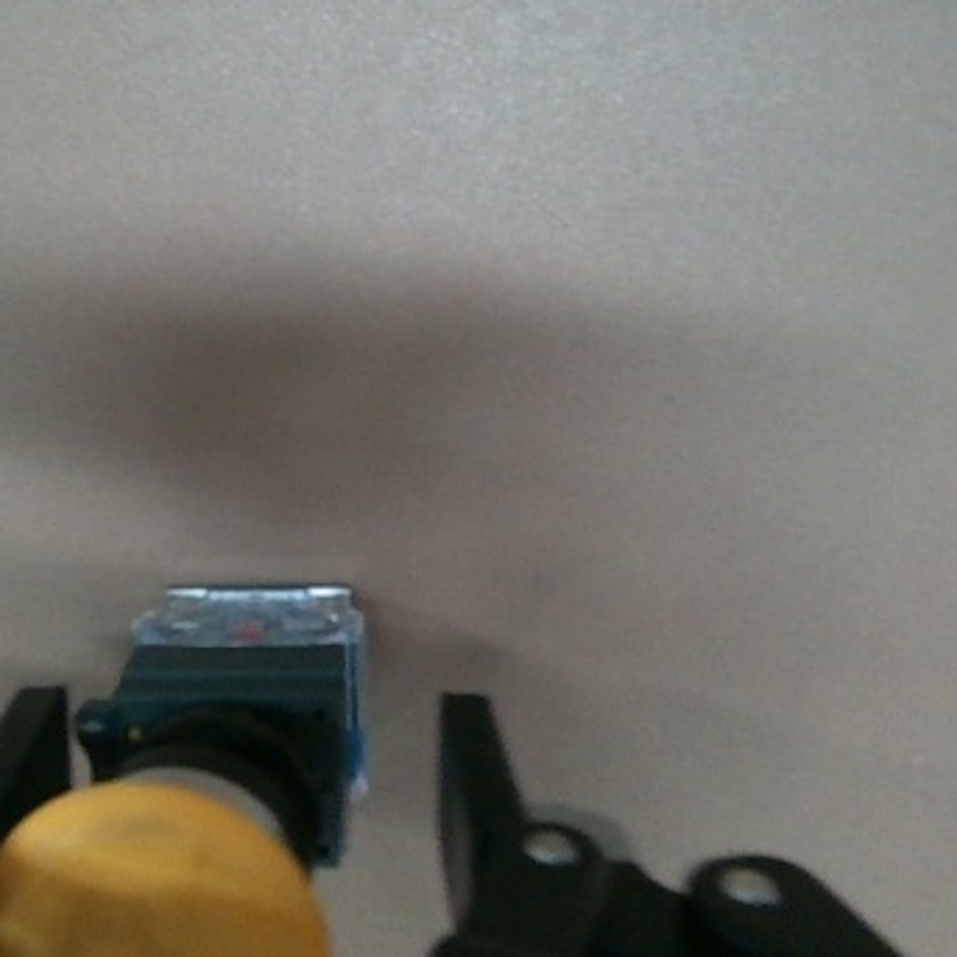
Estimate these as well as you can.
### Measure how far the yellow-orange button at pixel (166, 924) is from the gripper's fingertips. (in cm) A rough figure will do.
Roughly 6 cm.

